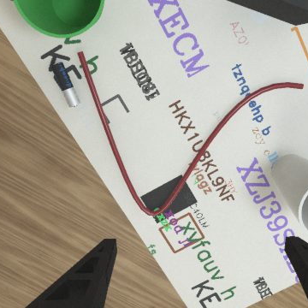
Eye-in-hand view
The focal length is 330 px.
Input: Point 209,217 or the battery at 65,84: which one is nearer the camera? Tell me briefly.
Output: The battery at 65,84, I think.
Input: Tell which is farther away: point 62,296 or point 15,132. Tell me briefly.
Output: That's point 15,132.
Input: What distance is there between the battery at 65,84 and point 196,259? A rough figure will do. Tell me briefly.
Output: 289 mm or so.
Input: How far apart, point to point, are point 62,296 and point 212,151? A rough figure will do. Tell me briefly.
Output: It comes to 330 mm.
